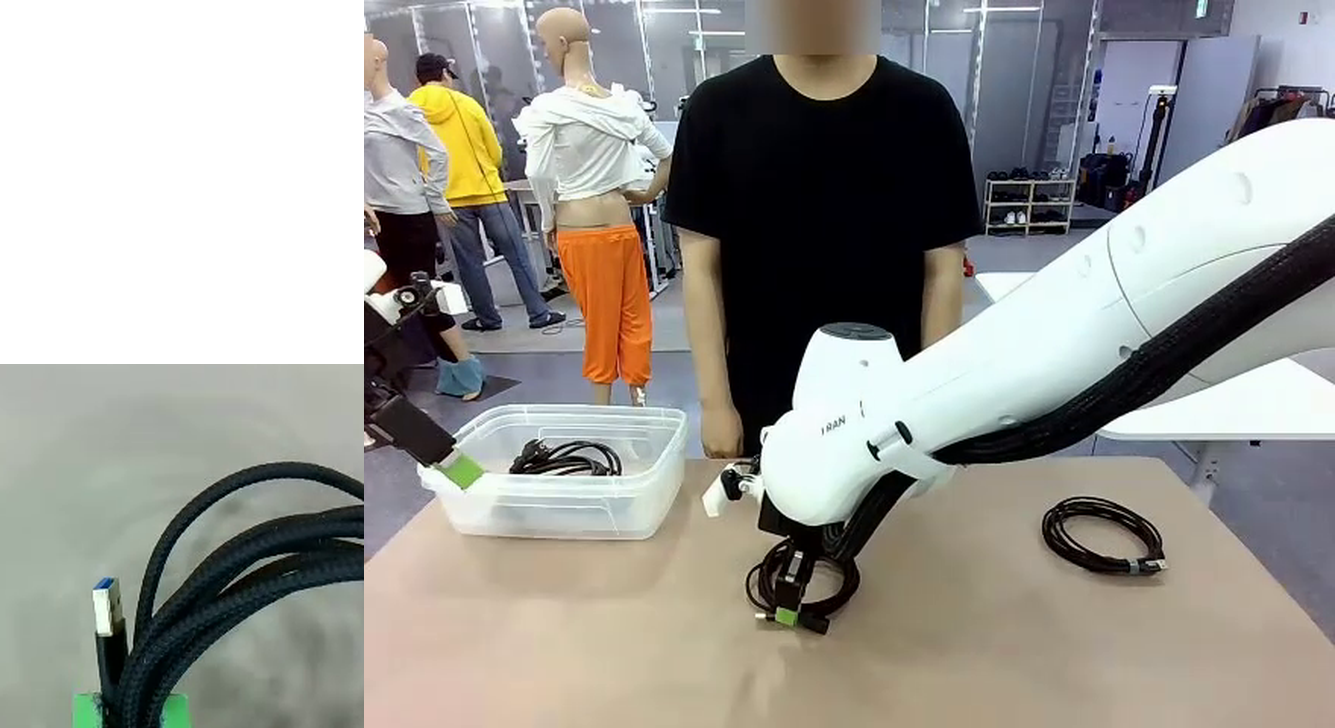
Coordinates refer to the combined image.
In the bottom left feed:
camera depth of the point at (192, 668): 19cm
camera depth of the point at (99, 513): 18cm
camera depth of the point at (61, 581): 18cm
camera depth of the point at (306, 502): 19cm
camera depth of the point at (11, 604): 18cm
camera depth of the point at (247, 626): 19cm
